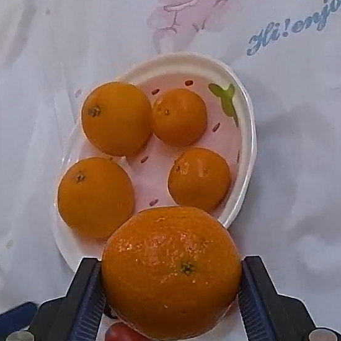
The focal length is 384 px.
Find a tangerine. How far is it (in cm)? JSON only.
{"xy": [171, 273], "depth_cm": 10.3}
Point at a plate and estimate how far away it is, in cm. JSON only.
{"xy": [246, 156], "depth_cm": 24.2}
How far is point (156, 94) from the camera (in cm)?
33.1
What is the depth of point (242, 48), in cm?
29.2
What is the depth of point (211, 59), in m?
0.28
